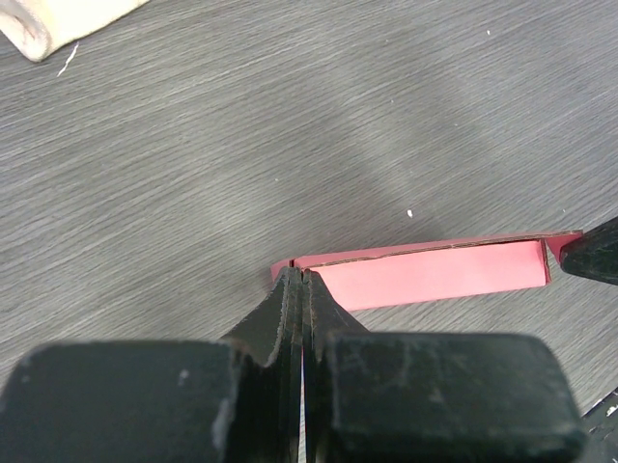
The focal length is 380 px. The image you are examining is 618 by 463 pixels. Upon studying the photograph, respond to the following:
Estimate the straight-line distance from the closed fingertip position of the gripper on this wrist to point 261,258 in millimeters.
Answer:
93

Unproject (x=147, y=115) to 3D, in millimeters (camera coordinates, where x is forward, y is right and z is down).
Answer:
(236, -102, -74)

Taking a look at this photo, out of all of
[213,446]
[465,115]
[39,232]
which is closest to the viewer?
[213,446]

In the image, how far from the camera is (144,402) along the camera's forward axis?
0.101 ft

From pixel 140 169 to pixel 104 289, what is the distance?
0.244 ft

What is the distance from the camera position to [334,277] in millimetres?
157

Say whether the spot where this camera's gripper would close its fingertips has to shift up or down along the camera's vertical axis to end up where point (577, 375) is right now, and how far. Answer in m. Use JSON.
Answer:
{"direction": "down", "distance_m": 0.087}

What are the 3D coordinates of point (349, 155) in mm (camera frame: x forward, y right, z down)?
(262, 27, -54)

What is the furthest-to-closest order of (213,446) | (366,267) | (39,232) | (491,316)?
(491,316) → (39,232) → (366,267) → (213,446)

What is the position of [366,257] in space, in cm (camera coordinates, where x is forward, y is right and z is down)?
(16.1, 2.4, 1.0)

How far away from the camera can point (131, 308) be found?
0.22m

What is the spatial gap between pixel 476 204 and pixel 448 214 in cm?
2.6

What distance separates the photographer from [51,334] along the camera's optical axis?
20.6cm

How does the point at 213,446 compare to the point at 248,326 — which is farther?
the point at 248,326

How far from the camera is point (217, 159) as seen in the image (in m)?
0.24

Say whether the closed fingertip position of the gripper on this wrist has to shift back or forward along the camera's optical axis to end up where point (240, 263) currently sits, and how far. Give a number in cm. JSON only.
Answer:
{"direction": "forward", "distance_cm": 8.6}

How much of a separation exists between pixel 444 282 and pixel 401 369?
149 millimetres

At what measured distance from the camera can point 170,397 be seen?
0.102ft

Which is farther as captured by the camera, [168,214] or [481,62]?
[481,62]

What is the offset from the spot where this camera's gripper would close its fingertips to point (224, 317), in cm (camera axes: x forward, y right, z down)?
(7.9, -4.8, 3.2)

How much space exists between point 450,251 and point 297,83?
0.16 metres

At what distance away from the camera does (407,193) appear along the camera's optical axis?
0.27 metres

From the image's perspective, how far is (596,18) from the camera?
335 millimetres

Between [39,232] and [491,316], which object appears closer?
[39,232]

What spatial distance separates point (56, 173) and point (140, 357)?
0.23m

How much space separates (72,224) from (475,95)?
0.29 m

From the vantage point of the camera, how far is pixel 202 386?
0.104ft
